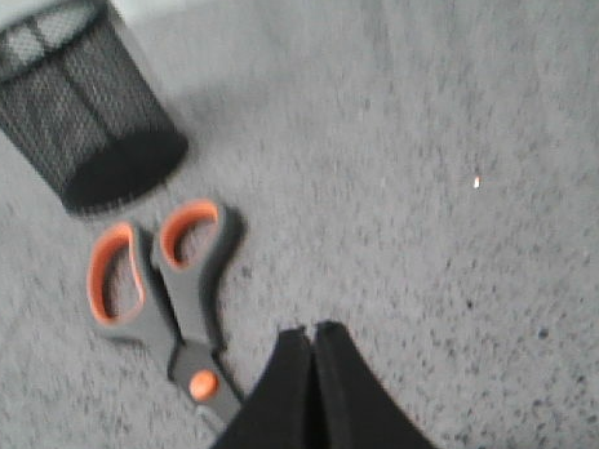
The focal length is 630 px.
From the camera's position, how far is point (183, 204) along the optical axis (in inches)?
13.43

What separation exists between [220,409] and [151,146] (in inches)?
6.99

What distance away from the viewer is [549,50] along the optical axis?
312 mm

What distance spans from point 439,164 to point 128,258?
0.161m

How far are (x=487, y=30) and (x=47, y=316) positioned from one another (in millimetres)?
277

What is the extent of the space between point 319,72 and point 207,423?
234mm

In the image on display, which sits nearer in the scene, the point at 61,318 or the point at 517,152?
the point at 517,152

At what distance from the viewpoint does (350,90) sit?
14.17 inches

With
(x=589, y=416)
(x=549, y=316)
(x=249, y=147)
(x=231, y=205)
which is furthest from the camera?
(x=249, y=147)

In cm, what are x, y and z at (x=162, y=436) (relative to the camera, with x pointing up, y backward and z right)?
(-7.8, -23.7, -5.0)

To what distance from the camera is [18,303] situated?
0.333m

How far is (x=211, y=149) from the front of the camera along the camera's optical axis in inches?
14.72

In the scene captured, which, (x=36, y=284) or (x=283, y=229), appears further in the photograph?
(x=36, y=284)

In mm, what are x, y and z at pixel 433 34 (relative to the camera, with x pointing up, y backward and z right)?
(113, -370, 79)

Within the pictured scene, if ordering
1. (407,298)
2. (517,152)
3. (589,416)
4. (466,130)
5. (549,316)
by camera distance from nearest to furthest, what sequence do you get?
(589,416)
(549,316)
(407,298)
(517,152)
(466,130)

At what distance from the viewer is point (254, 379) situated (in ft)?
0.785

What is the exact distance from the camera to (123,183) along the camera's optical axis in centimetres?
35.3

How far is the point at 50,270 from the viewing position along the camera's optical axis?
345 mm

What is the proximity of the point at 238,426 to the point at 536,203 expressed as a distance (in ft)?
0.640

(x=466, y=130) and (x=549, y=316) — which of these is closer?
(x=549, y=316)

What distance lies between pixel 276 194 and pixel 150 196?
0.278ft

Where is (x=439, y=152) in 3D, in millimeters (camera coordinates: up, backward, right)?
(33, -289, 65)

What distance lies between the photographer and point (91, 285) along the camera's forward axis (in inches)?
11.86
